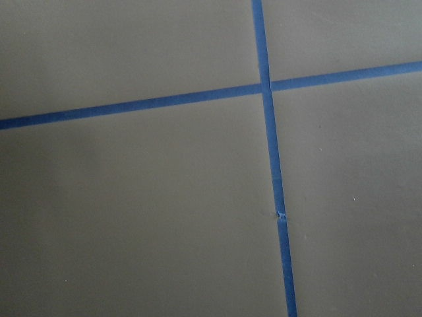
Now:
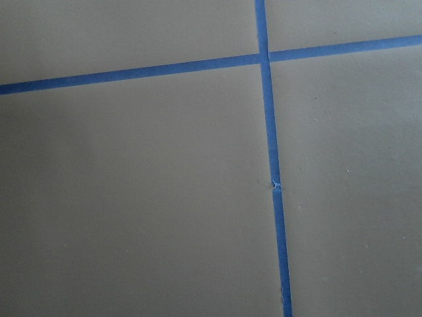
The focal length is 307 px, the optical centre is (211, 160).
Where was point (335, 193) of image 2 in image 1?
[341, 222]
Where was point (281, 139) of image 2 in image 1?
[285, 168]
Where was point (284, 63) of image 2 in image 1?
[286, 92]
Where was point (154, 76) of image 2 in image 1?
[154, 109]
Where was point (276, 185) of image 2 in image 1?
[281, 215]
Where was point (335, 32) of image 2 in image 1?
[337, 59]
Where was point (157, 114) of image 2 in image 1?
[158, 146]
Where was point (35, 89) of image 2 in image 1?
[33, 124]
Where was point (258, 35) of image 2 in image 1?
[259, 65]
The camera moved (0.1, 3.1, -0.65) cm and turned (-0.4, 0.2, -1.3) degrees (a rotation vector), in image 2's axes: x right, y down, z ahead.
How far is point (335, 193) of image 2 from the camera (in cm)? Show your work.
Match in image 1: (341, 222)
Lens distortion: small
With the camera's turn undone = (341, 222) rotated by (0.4, -0.2, 1.3) degrees = (338, 223)
Shift in y = 223 − 193 = 30 px
Pixels from centre = 223 − 160 = 63 px
Depth = (focal length × move down − pixels from centre × move ahead) ÷ shift = (307 × 3.1 − 63 × (-0.65)) ÷ 30 = (951.7 − (-40.95)) ÷ 30 = 992.65 ÷ 30 = 33.1 cm
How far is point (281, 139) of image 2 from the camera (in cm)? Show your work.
Match in image 1: (285, 168)
Lens distortion: small
With the camera's turn undone = (285, 168) rotated by (0.4, -0.2, 1.3) degrees = (284, 168)
Shift in y = 168 − 139 = 29 px
Pixels from centre = 168 − 160 = 8 px
Depth = (focal length × move down − pixels from centre × move ahead) ÷ shift = (307 × 3.1 − 8 × (-0.65)) ÷ 29 = (951.7 − (-5.2)) ÷ 29 = 956.9 ÷ 29 = 33.0 cm
